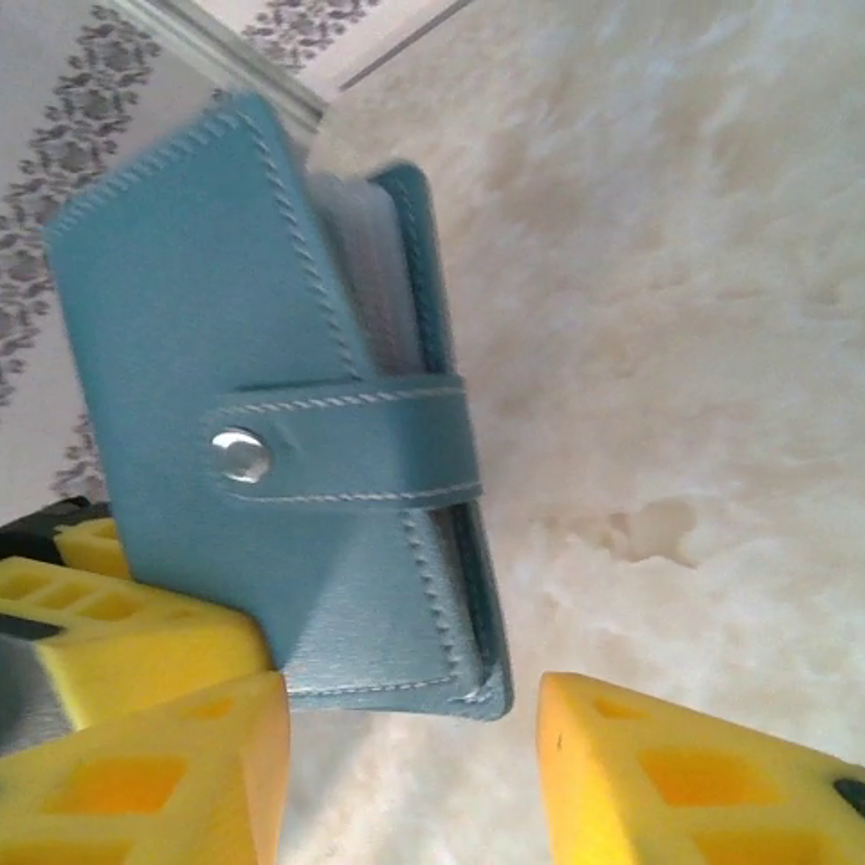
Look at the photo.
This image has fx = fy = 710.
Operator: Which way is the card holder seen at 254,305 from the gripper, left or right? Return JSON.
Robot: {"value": "left"}
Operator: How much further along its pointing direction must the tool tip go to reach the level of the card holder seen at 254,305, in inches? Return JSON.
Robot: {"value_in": 1.8}
